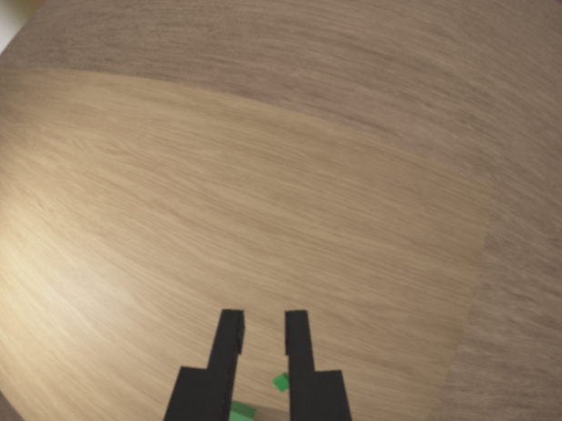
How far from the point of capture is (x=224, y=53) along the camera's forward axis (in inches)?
52.98

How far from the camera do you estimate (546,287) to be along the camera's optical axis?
0.89 m

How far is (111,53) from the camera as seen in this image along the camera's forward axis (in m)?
1.47

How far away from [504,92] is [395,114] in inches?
33.17

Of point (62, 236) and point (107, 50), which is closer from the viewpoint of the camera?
point (62, 236)

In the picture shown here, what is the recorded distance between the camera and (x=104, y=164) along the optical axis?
0.50m

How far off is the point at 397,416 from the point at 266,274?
32.4cm

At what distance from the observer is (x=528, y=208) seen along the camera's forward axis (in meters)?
1.00

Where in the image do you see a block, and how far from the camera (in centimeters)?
(281, 382), 35.2 centimeters

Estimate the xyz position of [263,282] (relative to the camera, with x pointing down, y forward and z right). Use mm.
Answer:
(110, 415, -27)

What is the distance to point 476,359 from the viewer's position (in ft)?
2.78

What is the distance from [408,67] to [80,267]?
5.242 ft

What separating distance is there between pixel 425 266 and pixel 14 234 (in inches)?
35.48

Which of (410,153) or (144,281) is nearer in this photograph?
(144,281)

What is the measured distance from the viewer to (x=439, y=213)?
426mm

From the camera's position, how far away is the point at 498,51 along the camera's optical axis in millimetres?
1295

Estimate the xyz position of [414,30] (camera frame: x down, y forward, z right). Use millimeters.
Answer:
(-1115, 1344, 823)

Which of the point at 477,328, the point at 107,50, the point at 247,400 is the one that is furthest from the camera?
the point at 107,50
